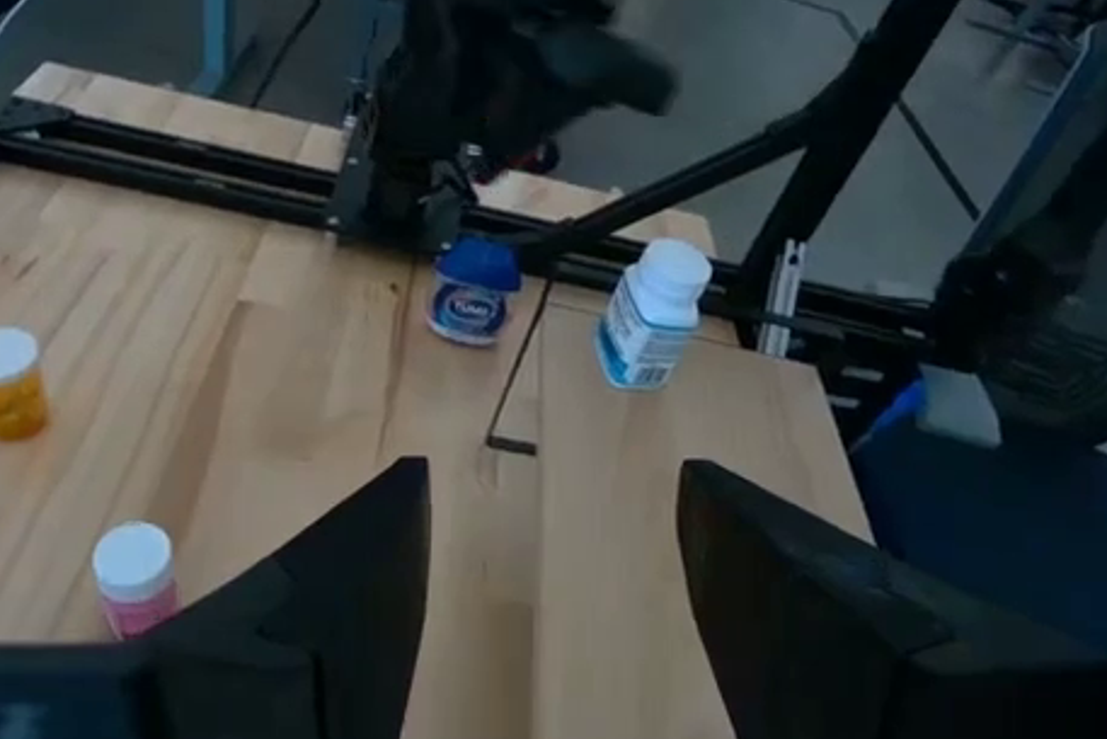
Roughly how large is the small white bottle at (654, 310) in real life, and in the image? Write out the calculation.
Physical span ~ 9.4 cm
Edges: (617, 386), (687, 246)
Span in pixels = sqrt((687 - 617)**2 + (386 - 246)**2) = 157 px
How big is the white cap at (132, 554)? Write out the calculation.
Physical span ~ 4.2 cm
Edges: (132, 522), (132, 602)
Span in pixels = 602 - 522 = 80 px
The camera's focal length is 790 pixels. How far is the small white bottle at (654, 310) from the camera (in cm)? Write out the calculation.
Depth = focal length * physical span / span in pixels = 790 * 9.4 / 157 = 47.3 cm
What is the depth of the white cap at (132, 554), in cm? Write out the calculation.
Depth = focal length * physical span / span in pixels = 790 * 4.2 / 80 = 41.5 cm
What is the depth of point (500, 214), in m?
0.830
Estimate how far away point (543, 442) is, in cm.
44.1
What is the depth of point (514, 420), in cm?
64.9
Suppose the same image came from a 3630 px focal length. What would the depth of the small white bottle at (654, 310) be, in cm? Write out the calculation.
Depth = focal length * physical span / span in pixels = 3630 * 9.4 / 157 = 217.3 cm
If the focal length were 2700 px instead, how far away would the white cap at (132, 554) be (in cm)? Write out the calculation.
Depth = focal length * physical span / span in pixels = 2700 * 4.2 / 80 = 141.8 cm
